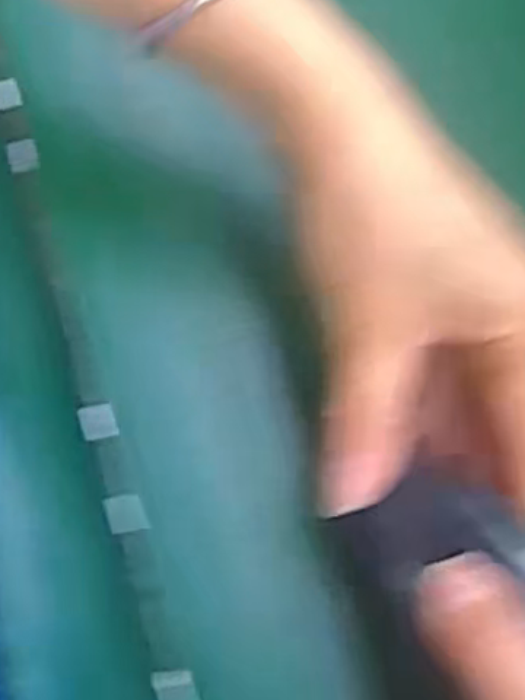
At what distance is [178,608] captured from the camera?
13.42 inches

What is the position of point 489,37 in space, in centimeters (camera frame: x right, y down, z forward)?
(14.2, -19.6, 61.4)

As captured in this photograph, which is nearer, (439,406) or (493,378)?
(493,378)

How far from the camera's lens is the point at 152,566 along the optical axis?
13.57 inches

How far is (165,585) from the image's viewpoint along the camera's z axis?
343 mm

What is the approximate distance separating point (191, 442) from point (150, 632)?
0.066m

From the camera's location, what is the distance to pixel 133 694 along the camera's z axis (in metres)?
0.333

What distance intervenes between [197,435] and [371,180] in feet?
0.414

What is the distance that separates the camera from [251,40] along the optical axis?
275mm

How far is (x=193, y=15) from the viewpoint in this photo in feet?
0.912

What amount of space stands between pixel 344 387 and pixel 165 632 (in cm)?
11.2

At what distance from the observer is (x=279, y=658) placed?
338mm

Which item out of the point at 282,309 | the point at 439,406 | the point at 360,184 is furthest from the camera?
the point at 282,309

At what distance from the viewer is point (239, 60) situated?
0.281 metres

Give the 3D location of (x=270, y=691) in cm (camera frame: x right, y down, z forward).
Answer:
(0.2, 11.1, 33.5)

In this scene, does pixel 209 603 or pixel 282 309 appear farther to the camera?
pixel 282 309

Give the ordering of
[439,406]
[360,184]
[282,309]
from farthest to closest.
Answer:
[282,309], [439,406], [360,184]

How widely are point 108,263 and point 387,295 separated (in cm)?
14.1

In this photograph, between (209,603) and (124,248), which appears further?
(124,248)

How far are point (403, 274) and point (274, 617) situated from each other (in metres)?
0.131

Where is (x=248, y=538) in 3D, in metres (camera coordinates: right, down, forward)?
(-0.005, 0.064, 0.349)

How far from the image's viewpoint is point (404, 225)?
281 millimetres

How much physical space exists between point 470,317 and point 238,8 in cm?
11.0
